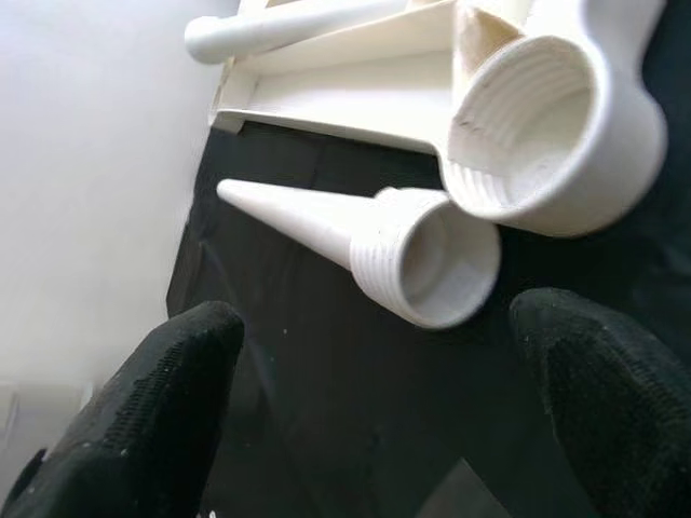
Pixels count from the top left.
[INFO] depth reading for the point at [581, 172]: 4.8 inches
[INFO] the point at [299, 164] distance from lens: 15.7 inches
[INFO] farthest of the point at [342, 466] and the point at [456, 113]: the point at [342, 466]
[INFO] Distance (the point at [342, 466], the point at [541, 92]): 9.1 inches
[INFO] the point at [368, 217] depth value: 8.1 inches
